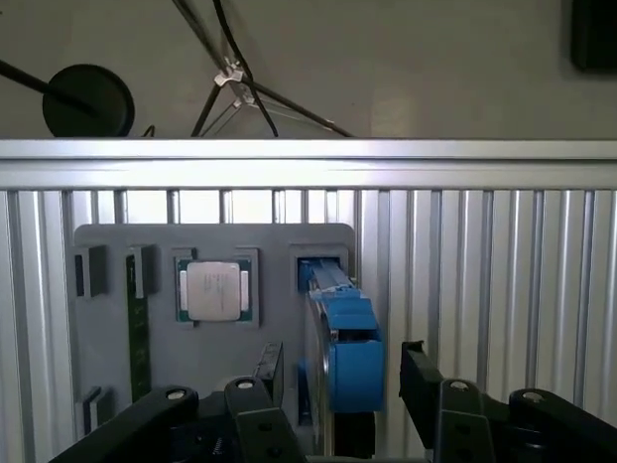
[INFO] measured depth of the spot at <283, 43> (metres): 1.093
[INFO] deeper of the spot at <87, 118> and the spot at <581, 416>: spot at <87, 118>
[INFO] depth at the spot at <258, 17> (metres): 1.089
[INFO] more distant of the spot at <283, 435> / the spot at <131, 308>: spot at <131, 308>
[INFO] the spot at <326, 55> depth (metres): 1.098
